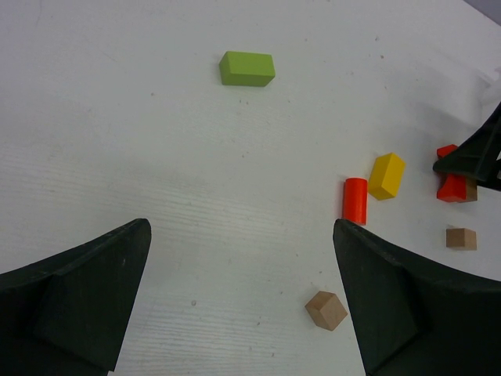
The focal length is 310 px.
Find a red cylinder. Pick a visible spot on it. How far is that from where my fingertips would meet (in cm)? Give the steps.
Where the fingertips would meet: at (238, 241), depth ~ 14.8 cm
Red cylinder: at (355, 186), depth ~ 33.0 cm
Ahead = object depth - fingertip depth = 33.0 - 14.8 = 18.2 cm
Right of the fingertips ~ 11.7 cm
Down from the fingertips ~ -2.9 cm
Distance = sqrt(ahead**2 + right**2 + down**2) = sqrt(18.2**2 + 11.7**2 + (-2.9)**2) = 21.8 cm
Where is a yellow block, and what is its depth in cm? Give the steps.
Pixel: (388, 168)
Edge pixels: (379, 199), (393, 153)
Size in the image = sqrt((393 - 379)**2 + (199 - 153)**2) = 48 px
Real size ~ 5.5 cm
Distance = focal length * real size / size in the image = 310 * 5.5 / 48 = 35.5 cm
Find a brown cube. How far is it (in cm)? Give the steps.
Pixel: (326, 309)
Edge pixels: (315, 321), (338, 298)
Size in the image = sqrt((338 - 315)**2 + (321 - 298)**2) = 33 px
Real size ~ 3.1 cm
Distance = focal length * real size / size in the image = 310 * 3.1 / 33 = 29.1 cm
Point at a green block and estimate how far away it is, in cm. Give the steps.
Pixel: (243, 68)
Edge pixels: (220, 67), (274, 70)
Size in the image = sqrt((274 - 220)**2 + (70 - 67)**2) = 54 px
Real size ~ 5.3 cm
Distance = focal length * real size / size in the image = 310 * 5.3 / 54 = 30.4 cm
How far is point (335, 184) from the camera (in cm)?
34.1
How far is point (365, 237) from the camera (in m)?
0.112
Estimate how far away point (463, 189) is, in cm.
39.1
